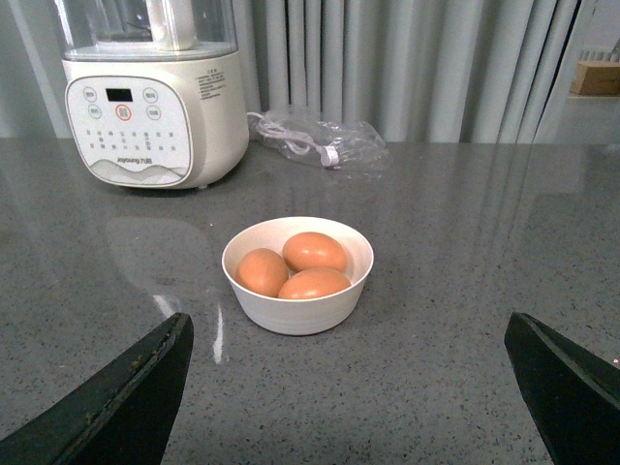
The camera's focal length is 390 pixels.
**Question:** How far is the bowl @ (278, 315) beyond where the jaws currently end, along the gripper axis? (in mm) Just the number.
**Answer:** 131

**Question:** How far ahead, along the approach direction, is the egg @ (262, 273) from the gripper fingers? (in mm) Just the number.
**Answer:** 164

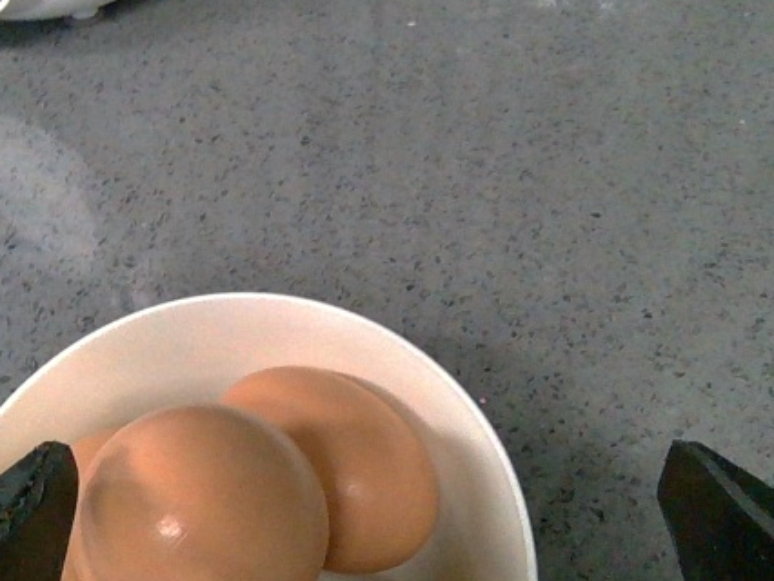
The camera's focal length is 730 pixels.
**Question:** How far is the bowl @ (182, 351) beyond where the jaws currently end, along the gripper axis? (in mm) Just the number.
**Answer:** 68

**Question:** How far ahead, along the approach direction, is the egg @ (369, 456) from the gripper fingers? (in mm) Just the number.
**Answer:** 40

